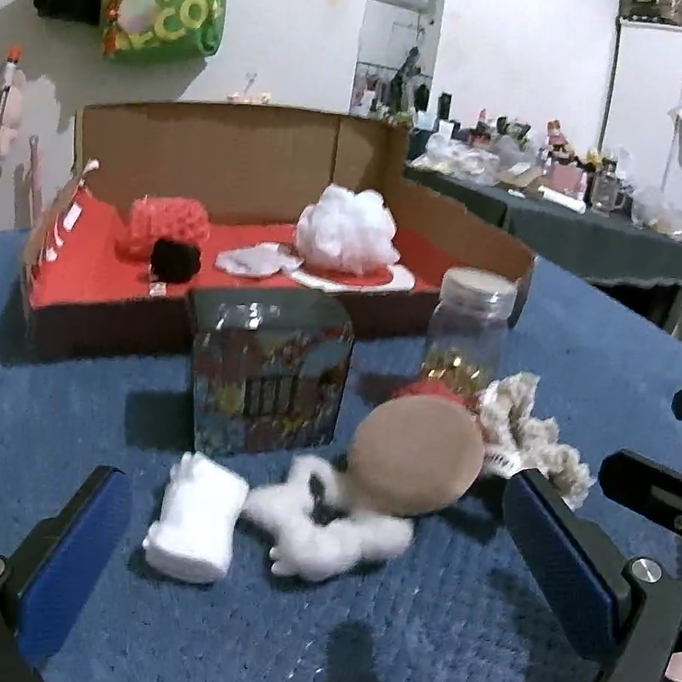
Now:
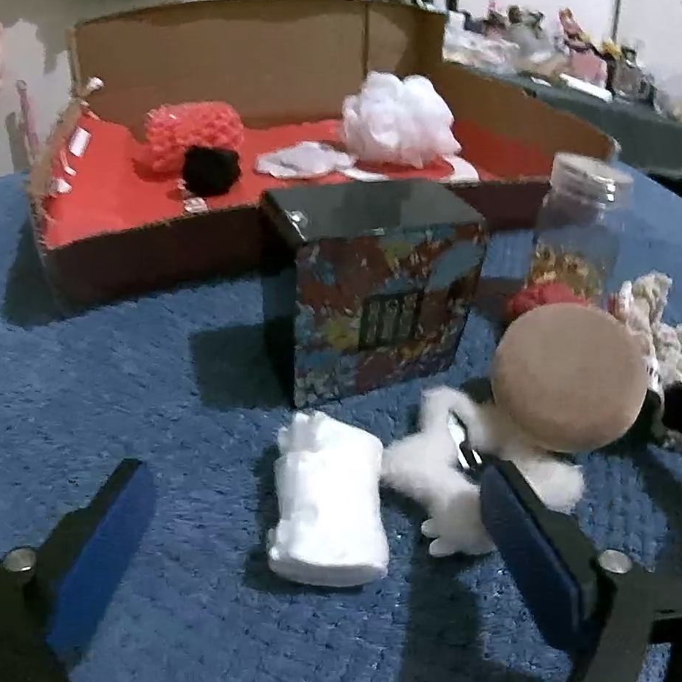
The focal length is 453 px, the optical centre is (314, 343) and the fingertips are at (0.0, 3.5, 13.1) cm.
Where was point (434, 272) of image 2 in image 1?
[305, 362]
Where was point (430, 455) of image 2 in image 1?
[284, 500]
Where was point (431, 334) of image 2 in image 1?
[307, 411]
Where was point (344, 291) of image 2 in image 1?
[230, 369]
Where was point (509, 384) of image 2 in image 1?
[358, 456]
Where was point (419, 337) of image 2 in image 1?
[296, 413]
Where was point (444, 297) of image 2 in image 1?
[316, 383]
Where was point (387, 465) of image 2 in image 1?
[248, 502]
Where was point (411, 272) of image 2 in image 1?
[284, 361]
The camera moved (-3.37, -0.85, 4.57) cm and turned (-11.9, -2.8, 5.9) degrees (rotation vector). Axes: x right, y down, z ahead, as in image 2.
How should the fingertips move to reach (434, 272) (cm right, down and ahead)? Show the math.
In image 1: (305, 362)
Lens distortion: small
With the camera's turn undone = (305, 362) rotated by (11.9, 2.8, -5.9) degrees = (324, 267)
Disparity in x = 324 - 434 = -110 px
Pixels from centre = 324 - 314 = 10 px
Depth = (focal length * move right - pixels from centre * move ahead) / disparity = (453 * (-3.37) - 10 * 4.57) / (-110) = (-1526.61 - 45.7) / (-110) = -1572.31 / (-110) = 14.3 cm
Right of the camera: about 4.0 cm
Down from the camera: about -2.3 cm
Offset = (right, down, depth) - fingertips = (4.0, -2.3, 14.3) - (0.0, 3.5, 13.1) = (4.0, -5.8, 1.2) cm
Between the fingers? no
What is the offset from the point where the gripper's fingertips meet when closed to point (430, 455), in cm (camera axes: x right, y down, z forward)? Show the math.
In image 1: (284, 500)
Lens distortion: small
With the camera's turn undone = (284, 500) rotated by (11.9, 2.8, -5.9) degrees = (318, 401)
Disparity in x = 318 - 430 = -112 px
Pixels from centre = 318 - 314 = 4 px
Depth = (focal length * move right - pixels from centre * move ahead) / disparity = (453 * (-3.37) - 4 * 4.57) / (-112) = (-1526.61 - 18.28) / (-112) = -1544.89 / (-112) = 13.8 cm
Right of the camera: about 3.7 cm
Down from the camera: about 3.6 cm
Offset = (right, down, depth) - fingertips = (3.7, 3.6, 13.8) - (0.0, 3.5, 13.1) = (3.7, 0.1, 0.7) cm
Between the fingers? maybe
